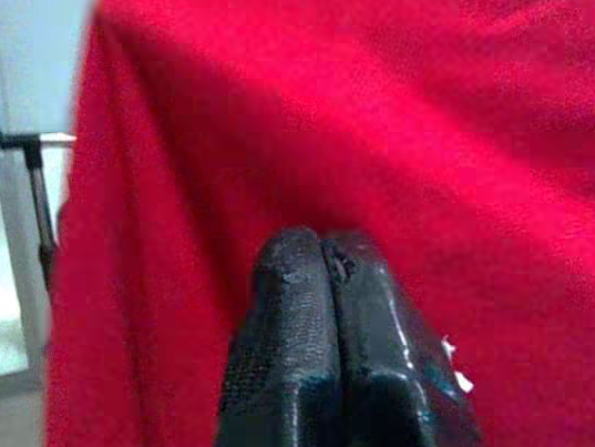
Question: Compute the depth of the spot at (488, 349) in camera coordinates. A rough figure will do.
Answer: Somewhere near 85 mm.

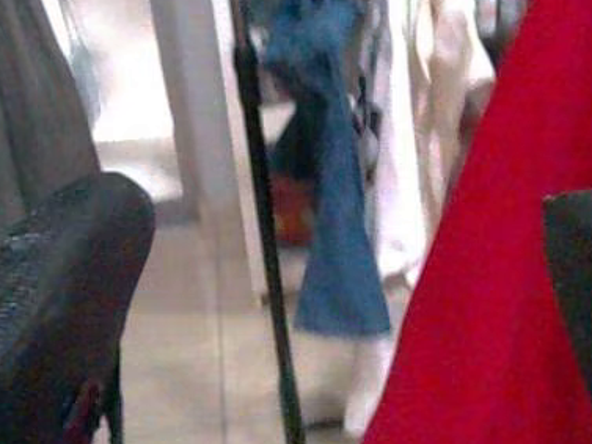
Question: Compute the depth of the spot at (586, 267) in camera coordinates. A rough figure will do.
Answer: Somewhere near 87 mm.

